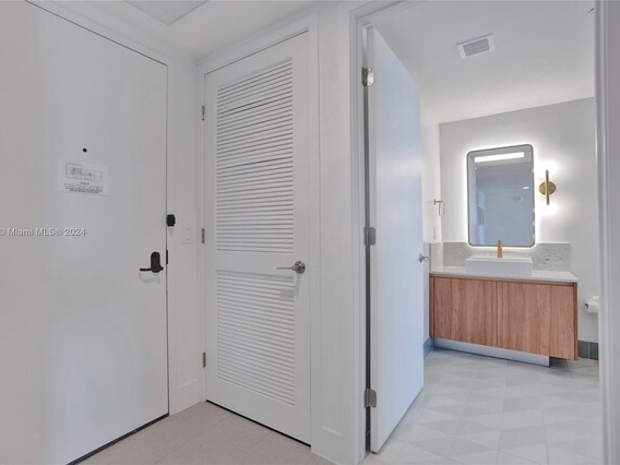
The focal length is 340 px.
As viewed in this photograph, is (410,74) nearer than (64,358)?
No

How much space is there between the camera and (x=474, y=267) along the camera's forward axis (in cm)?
322

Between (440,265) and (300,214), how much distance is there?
243 centimetres

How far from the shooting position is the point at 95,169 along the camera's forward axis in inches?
67.8

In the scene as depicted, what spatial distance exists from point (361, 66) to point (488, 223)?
2553 mm

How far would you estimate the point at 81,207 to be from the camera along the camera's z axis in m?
1.67

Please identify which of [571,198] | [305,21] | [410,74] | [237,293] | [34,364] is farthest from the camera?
[571,198]

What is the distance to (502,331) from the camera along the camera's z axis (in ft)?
9.94

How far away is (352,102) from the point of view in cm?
166

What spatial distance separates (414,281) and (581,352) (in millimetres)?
2058

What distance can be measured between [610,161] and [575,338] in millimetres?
2381

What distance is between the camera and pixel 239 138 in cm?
207

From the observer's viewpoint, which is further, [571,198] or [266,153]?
[571,198]

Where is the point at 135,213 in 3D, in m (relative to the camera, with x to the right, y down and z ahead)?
(-1.01, -0.11, 1.90)

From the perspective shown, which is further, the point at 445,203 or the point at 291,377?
the point at 445,203

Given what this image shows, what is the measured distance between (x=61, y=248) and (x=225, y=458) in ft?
4.36

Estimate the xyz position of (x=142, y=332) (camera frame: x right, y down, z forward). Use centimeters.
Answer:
(-98, 59, 193)

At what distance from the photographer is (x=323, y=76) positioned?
1.73 m

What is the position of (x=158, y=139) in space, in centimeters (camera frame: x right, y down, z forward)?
(-93, -57, 203)

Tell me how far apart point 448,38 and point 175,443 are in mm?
2829

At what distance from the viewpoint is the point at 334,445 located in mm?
1675

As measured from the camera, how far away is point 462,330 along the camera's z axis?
3.20 meters

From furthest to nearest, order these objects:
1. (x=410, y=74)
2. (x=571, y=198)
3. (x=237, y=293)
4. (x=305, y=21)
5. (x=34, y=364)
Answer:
(x=571, y=198)
(x=410, y=74)
(x=237, y=293)
(x=305, y=21)
(x=34, y=364)
